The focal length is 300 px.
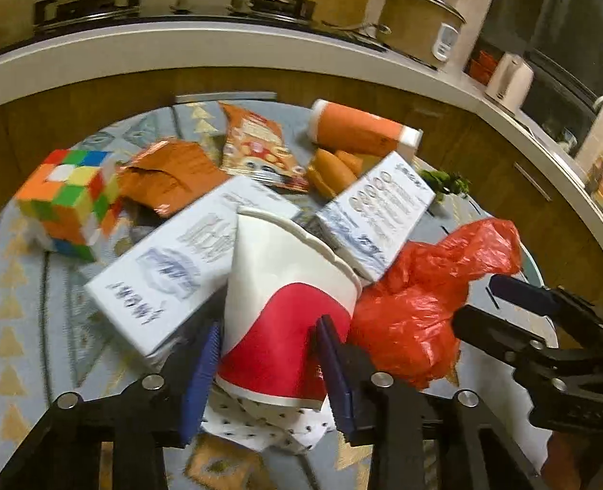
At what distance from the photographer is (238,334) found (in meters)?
0.106

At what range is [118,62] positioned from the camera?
8.99 inches

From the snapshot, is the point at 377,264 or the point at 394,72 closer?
the point at 377,264

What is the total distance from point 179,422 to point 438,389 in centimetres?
18.4

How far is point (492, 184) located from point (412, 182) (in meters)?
0.716

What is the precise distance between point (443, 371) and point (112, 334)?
0.194 meters

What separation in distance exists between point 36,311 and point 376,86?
1.921ft

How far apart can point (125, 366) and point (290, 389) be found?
100 millimetres

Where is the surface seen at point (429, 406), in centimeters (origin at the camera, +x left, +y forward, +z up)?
(-3.9, 7.1, -4.6)

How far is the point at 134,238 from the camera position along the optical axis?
0.182m

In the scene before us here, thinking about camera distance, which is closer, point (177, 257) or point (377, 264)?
point (177, 257)

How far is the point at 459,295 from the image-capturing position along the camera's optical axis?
0.154 meters

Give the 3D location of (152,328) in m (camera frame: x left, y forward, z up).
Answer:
(0.068, 0.119, -0.039)

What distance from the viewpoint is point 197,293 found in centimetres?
13.9

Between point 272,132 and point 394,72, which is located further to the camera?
point 394,72

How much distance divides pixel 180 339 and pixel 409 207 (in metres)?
0.186

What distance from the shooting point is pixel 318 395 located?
0.111 m

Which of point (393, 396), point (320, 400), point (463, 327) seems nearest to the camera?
point (393, 396)

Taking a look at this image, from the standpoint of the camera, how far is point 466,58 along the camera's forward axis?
1066 mm

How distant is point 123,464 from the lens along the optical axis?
0.041 m

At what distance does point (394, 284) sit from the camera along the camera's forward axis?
172mm

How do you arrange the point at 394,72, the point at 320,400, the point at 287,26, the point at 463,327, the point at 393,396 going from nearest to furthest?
the point at 393,396
the point at 320,400
the point at 463,327
the point at 287,26
the point at 394,72

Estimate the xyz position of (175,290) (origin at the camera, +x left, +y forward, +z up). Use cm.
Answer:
(6.3, 13.6, -2.3)
